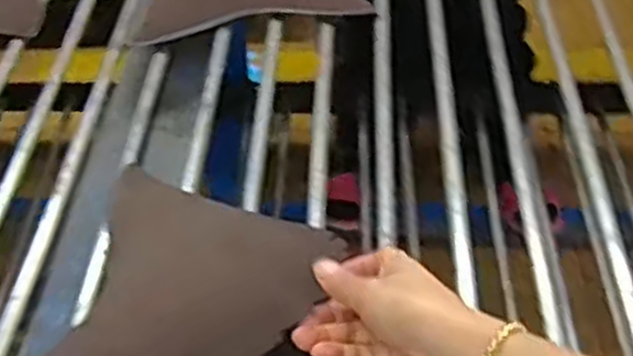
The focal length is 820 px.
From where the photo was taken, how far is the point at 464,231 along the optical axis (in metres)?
0.667

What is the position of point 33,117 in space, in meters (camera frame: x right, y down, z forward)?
(-0.282, -0.060, 0.796)

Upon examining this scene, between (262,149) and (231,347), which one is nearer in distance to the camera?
(231,347)

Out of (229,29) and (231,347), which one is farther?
(229,29)

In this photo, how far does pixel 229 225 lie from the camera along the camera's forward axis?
662 mm

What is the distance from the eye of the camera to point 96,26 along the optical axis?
0.901 meters

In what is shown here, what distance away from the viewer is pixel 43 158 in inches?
30.15

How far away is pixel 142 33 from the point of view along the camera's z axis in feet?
2.911

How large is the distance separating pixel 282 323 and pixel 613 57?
0.457 metres

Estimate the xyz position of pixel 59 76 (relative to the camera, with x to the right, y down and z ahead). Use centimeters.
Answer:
(-27.0, -10.7, 84.1)

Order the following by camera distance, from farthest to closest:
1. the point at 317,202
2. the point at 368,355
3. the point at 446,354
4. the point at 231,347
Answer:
1. the point at 317,202
2. the point at 231,347
3. the point at 368,355
4. the point at 446,354

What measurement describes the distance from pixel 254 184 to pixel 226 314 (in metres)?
0.144

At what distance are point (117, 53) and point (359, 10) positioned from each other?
0.258m

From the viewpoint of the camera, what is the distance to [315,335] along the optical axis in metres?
0.510

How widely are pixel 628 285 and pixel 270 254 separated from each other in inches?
10.41

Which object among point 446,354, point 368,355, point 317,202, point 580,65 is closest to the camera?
point 446,354

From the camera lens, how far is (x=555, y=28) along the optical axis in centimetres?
87.4

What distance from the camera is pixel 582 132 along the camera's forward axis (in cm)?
74.7

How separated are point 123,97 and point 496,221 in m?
0.386

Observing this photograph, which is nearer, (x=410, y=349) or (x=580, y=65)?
(x=410, y=349)

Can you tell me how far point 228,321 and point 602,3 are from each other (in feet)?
1.810

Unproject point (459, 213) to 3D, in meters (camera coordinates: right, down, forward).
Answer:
(0.116, 0.029, 0.680)

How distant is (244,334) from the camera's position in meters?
0.589
